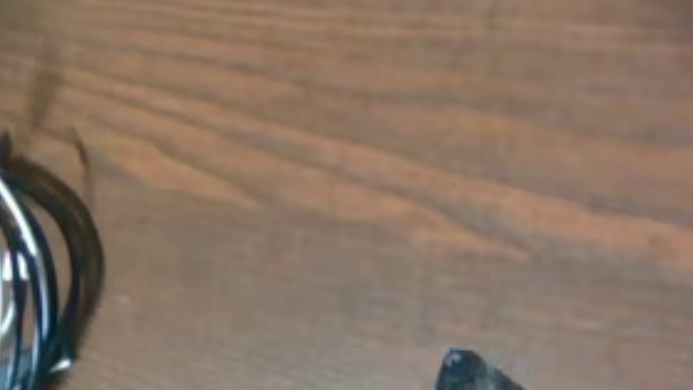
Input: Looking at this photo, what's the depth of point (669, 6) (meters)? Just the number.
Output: 0.301
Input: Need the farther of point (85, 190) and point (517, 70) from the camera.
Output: point (85, 190)
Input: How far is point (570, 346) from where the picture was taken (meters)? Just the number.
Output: 0.287
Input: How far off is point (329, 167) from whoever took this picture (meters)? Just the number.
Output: 0.330
